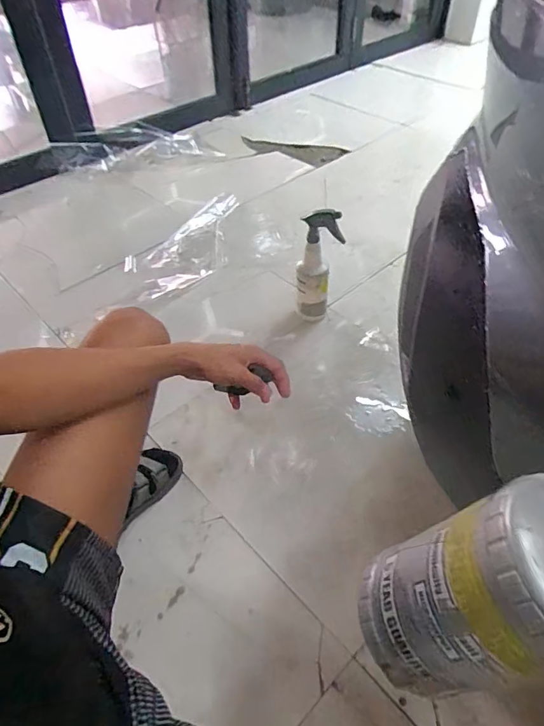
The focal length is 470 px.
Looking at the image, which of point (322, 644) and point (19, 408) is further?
point (322, 644)

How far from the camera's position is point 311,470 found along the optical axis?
1010 millimetres

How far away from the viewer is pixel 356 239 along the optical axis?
1.796m

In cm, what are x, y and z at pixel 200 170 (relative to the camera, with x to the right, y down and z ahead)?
(-33.9, -91.0, 223.2)

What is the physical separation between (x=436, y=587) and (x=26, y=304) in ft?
5.643

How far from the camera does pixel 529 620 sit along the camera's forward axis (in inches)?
8.09

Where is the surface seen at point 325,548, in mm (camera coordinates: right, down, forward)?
(98, 343, 873)

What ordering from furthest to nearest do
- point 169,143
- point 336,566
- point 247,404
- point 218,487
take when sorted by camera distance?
point 169,143 → point 247,404 → point 218,487 → point 336,566

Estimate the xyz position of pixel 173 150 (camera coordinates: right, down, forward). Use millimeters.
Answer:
(-453, -981, 2175)

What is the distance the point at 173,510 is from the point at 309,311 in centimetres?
64.5

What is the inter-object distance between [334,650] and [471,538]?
645 millimetres

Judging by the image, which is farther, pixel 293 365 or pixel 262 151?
pixel 262 151

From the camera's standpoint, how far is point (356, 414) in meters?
1.117

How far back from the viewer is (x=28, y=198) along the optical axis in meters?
2.356

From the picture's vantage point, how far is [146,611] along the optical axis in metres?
0.816

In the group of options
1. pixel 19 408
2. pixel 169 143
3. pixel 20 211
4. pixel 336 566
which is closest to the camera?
pixel 19 408

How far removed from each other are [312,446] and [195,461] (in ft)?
0.881

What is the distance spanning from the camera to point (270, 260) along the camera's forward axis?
1542mm

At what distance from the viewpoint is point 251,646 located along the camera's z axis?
77.8 cm

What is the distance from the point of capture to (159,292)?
146.5 cm

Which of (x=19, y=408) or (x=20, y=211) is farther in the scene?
(x=20, y=211)

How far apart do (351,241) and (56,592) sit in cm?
158.6

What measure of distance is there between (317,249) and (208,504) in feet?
2.243
